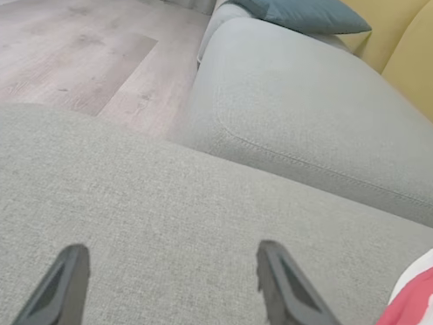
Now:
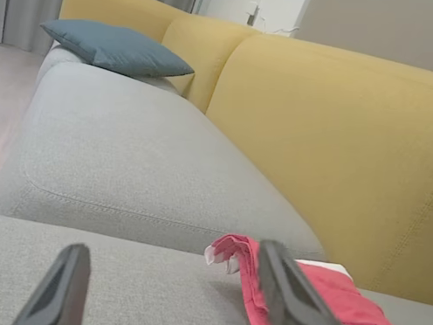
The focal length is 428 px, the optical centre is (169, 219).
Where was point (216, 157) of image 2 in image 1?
[404, 121]
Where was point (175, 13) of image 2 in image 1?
out of view
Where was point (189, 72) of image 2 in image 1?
[366, 30]
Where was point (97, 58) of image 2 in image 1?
[269, 14]
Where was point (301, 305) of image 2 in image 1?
on the gripper
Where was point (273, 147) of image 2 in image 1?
out of view
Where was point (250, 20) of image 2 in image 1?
out of view
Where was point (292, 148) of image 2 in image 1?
out of view
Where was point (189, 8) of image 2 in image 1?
out of view
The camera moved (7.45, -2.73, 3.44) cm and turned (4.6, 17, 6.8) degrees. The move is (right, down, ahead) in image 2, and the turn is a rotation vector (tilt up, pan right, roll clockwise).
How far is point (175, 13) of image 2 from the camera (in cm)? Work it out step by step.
In image 1: out of view, so can't triangulate
Depth by eye ≈ 266.1 cm
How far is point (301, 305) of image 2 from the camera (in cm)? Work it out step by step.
In image 1: it moves with the camera, so can't triangulate
Depth by eye ≈ 8.2 cm
